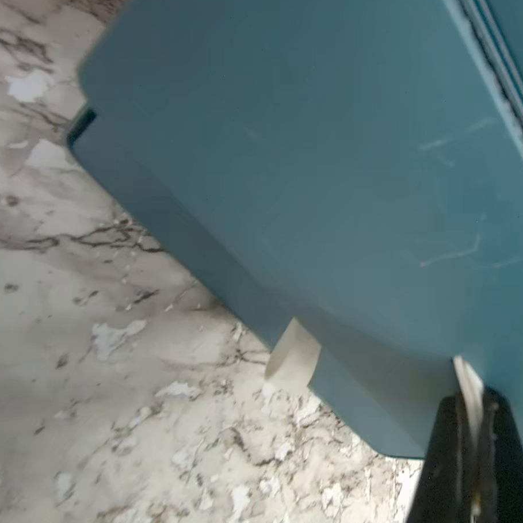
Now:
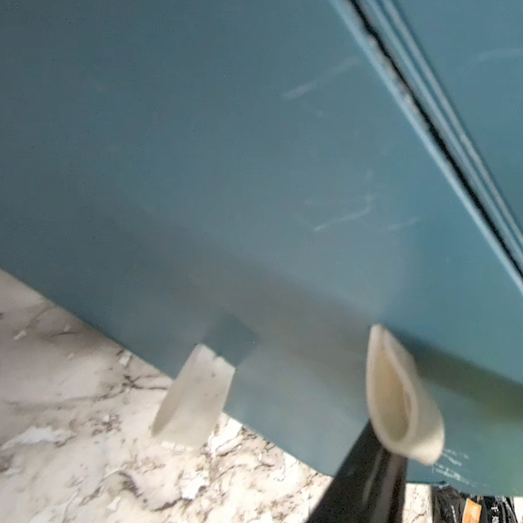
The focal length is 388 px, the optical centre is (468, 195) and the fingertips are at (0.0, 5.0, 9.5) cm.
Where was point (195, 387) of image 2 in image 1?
[297, 344]
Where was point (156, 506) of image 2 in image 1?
[257, 461]
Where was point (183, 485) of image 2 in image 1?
[276, 447]
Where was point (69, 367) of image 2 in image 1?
[200, 338]
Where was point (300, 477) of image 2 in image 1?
[363, 456]
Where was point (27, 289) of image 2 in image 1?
[178, 271]
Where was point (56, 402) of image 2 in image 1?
[191, 364]
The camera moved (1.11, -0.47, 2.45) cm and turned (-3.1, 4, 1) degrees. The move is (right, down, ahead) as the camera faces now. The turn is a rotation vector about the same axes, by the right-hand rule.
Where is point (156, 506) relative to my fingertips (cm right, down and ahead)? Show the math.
Match in image 1: (257, 461)
Lens distortion: small
Without the rotation = (257, 461) rotated by (3.1, -4, -1) degrees = (233, 445)
Parallax in x = 233 - 156 = 77 px
Pixels from centre = 233 - 468 = -235 px
Depth = (focal length * move right - pixels from centre * move ahead) / parallax = (388 * 1.11 - (-235) * 2.45) / 77 = (430.68 - (-575.75)) / 77 = 1006.43 / 77 = 13.1 cm
Right of the camera ~ -10.6 cm
Down from the camera ~ 9.9 cm
From the fingertips = (right, down, depth) - fingertips = (-10.6, 9.9, 13.1) - (0.0, 5.0, 9.5) = (-10.6, 4.9, 3.6) cm
Between the fingers? no
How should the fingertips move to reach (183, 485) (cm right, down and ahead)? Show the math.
Match in image 1: (276, 447)
Lens distortion: small
Without the rotation = (276, 447) rotated by (3.1, -4, -1) degrees = (253, 430)
Parallax in x = 253 - 183 = 70 px
Pixels from centre = 253 - 468 = -215 px
Depth = (focal length * move right - pixels from centre * move ahead) / parallax = (388 * 1.11 - (-215) * 2.45) / 70 = (430.68 - (-526.75)) / 70 = 957.43 / 70 = 13.7 cm
Right of the camera ~ -10.1 cm
Down from the camera ~ 9.6 cm
From the fingertips = (right, down, depth) - fingertips = (-10.1, 9.6, 13.7) - (0.0, 5.0, 9.5) = (-10.1, 4.6, 4.2) cm
Between the fingers? no
